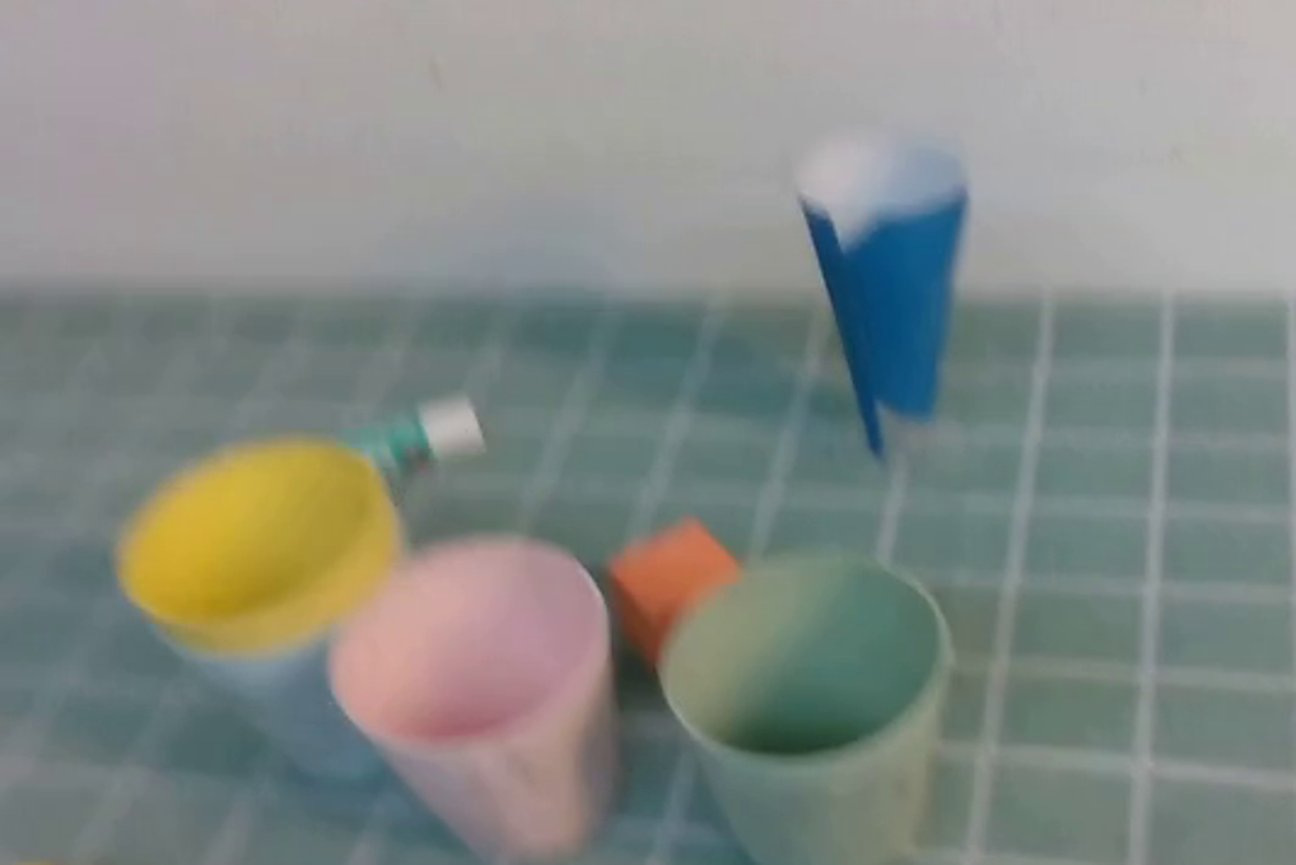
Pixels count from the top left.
the blue cup at (885,201) distance from viewpoint	48 cm
the green cup at (805,681) width, estimated	7 cm
true distance the blue cup at (885,201) to the yellow cup at (269,537)	23 cm
the yellow cup at (269,537) distance to camera	48 cm
